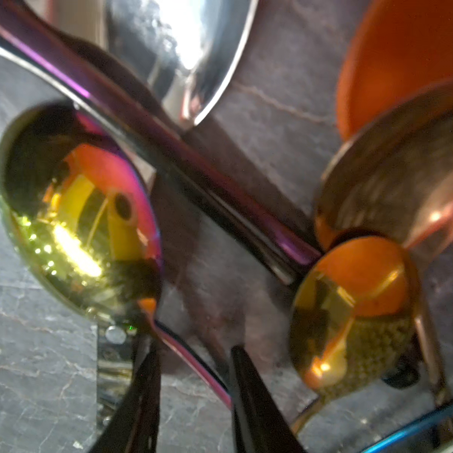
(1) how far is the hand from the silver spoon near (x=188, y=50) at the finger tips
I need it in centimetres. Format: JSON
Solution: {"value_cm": 9.5}
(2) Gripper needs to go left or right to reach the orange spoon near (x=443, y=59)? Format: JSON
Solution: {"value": "right"}
